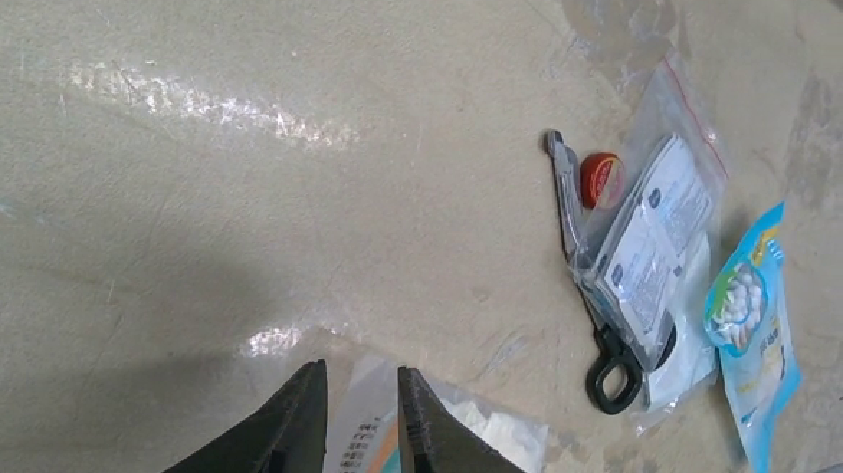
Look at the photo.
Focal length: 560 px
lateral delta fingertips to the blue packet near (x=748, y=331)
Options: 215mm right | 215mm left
215mm right
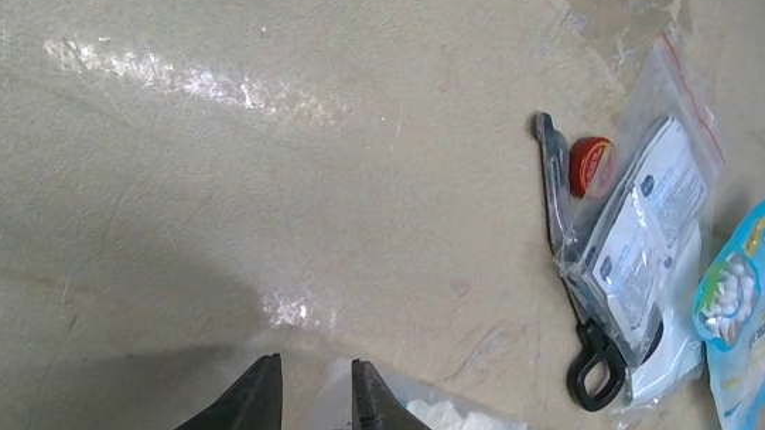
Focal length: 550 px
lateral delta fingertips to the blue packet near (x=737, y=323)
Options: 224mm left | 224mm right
224mm right
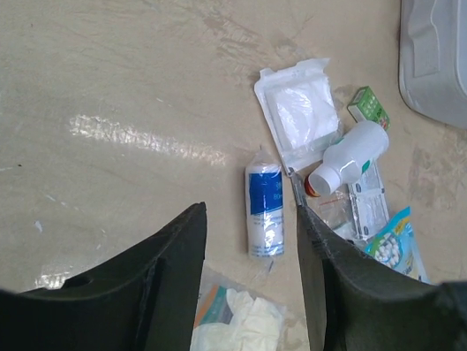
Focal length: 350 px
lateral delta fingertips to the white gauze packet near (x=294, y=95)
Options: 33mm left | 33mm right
33mm right
